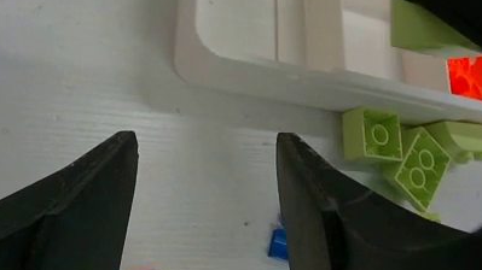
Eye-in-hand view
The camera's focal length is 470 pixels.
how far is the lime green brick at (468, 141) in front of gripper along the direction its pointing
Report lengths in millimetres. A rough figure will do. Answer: 91 mm
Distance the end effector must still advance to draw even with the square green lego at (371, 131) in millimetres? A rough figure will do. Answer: 84 mm
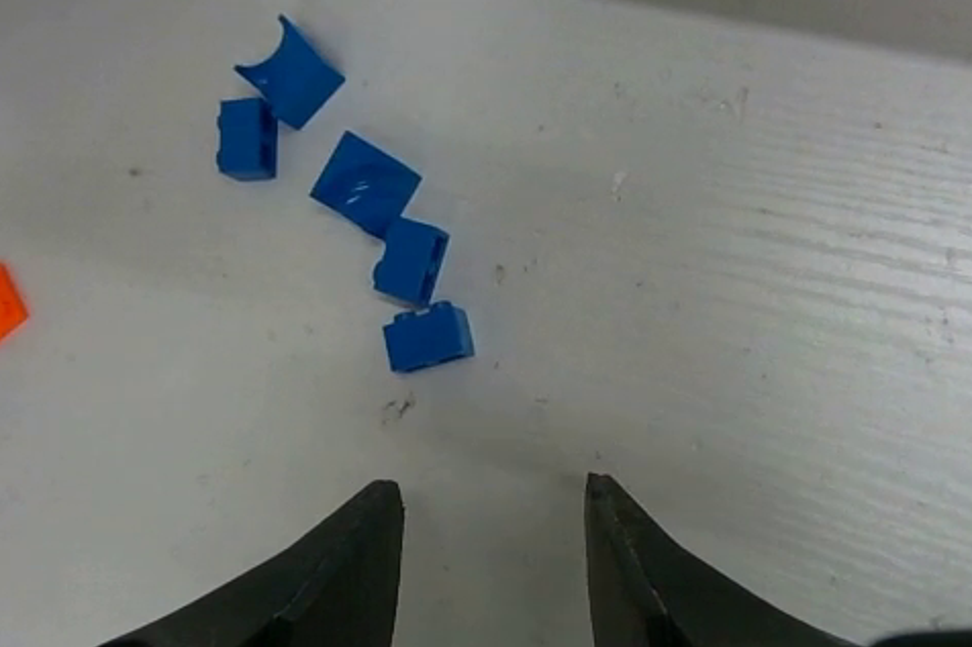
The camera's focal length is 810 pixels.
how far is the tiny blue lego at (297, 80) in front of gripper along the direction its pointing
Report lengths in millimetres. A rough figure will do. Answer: 80 mm
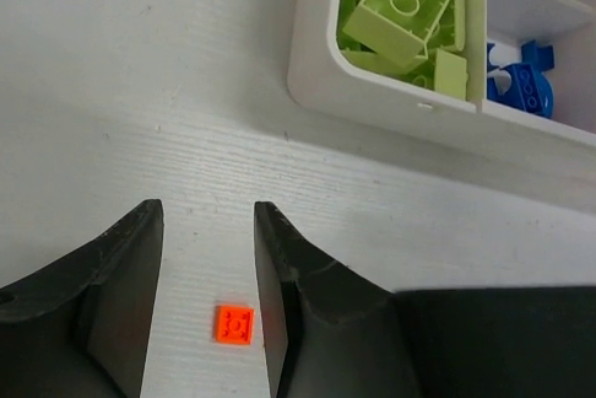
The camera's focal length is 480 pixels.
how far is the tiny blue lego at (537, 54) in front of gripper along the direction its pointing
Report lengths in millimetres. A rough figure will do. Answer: 158 mm
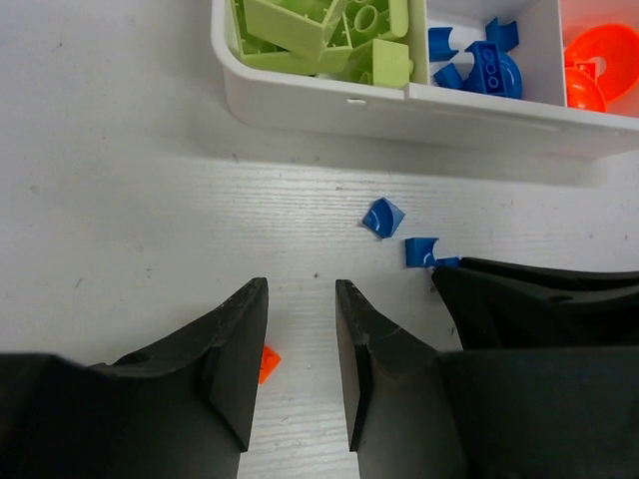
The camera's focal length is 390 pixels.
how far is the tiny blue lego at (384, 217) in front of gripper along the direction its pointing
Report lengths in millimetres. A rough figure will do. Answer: 64 mm
